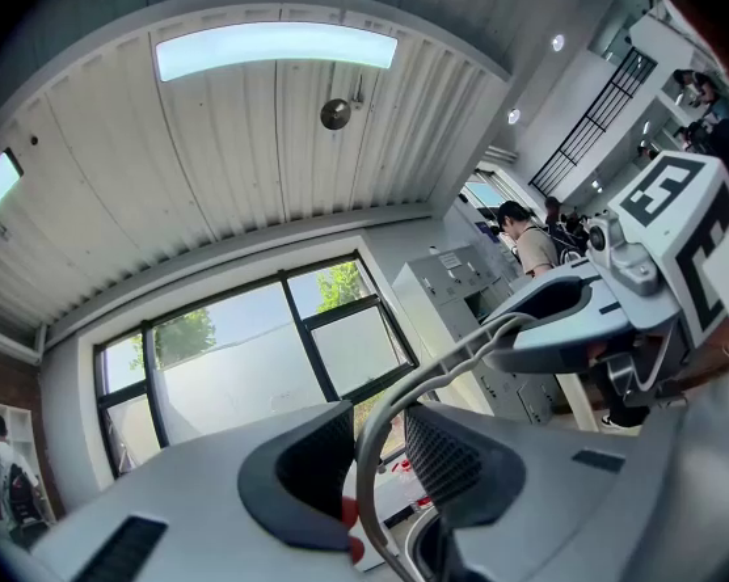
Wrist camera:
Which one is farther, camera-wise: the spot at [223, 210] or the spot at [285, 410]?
the spot at [223, 210]
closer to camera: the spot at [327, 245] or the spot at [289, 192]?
the spot at [289, 192]
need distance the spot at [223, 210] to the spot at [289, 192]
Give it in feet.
2.0 feet
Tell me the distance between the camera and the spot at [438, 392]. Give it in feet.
5.6 feet
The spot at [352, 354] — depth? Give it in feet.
6.2 feet
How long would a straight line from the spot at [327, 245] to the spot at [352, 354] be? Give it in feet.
3.9 feet
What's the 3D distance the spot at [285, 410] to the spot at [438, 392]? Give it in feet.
4.6 feet
